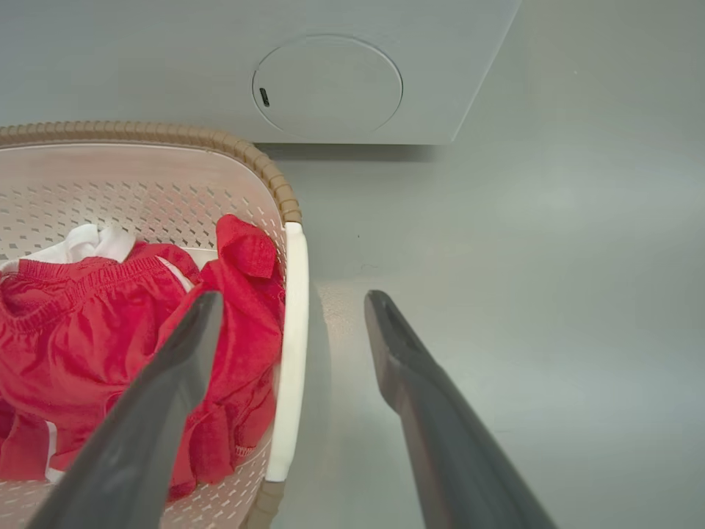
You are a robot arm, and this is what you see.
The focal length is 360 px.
**Question:** How far is the surface at 651,397 to the surface at 558,245? No need to be exact. Tell me briefly.
**Answer:** That's roughly 5 inches.

**Question:** What's farther from the viewpoint: the surface at 670,177 or the surface at 215,455? Tell me briefly.
**Answer:** The surface at 670,177 sits farther back.

**Question:** What's the camera's distance to the surface at 683,414? No need to be exact. Tell me briefly.
**Answer:** Roughly 11 inches from the viewpoint.

**Question:** How far is the surface at 651,397 from where the picture was taken? No need to be exact. Tell me briefly.
**Answer:** I'd estimate 11 inches.

**Question:** what is distance of the surface at 558,245 to the camera
No need to be exact. Tell me briefly.
**Answer:** 13 inches.

**Question:** Quick one: the surface at 79,394 nearer the lens than the surface at 540,53? True or false?
**Answer:** True

